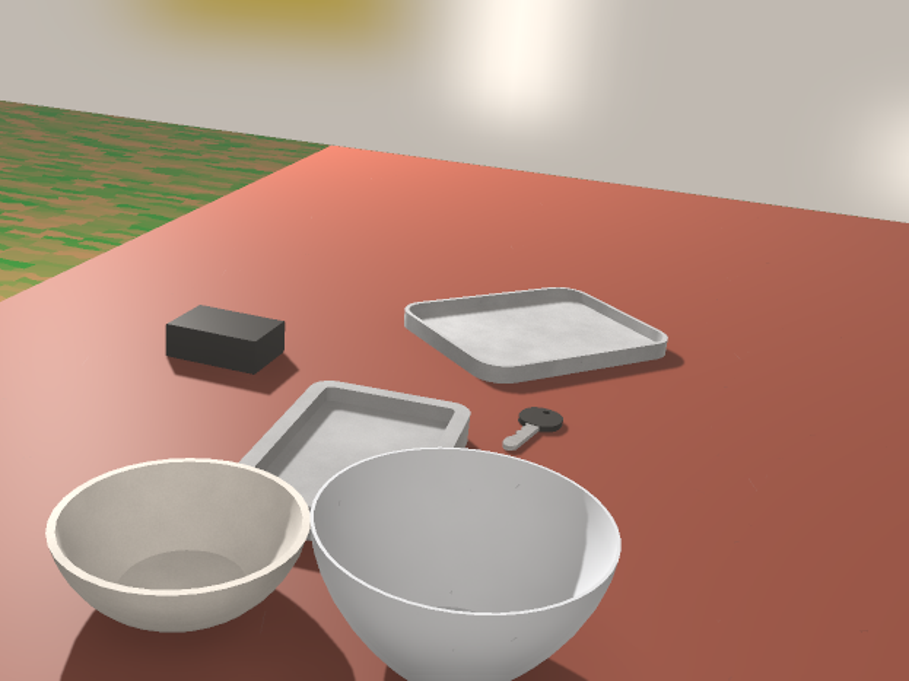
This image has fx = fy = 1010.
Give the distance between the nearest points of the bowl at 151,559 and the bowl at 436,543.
1.0 centimeters
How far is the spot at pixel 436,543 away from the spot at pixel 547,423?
16.4 centimeters
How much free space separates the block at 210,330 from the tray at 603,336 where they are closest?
9.1 centimeters
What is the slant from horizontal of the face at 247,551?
40°
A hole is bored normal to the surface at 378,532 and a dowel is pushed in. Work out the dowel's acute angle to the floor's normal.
61°
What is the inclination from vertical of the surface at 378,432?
90°
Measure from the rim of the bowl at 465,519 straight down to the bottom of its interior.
5.2 centimeters
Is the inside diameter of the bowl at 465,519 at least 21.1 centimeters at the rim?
no
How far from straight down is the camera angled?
69°
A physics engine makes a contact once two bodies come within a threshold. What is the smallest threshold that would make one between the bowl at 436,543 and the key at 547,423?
12.0 centimeters
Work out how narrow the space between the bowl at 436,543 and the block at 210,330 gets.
20.4 centimeters
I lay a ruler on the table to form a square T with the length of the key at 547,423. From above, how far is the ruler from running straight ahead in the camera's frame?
61°
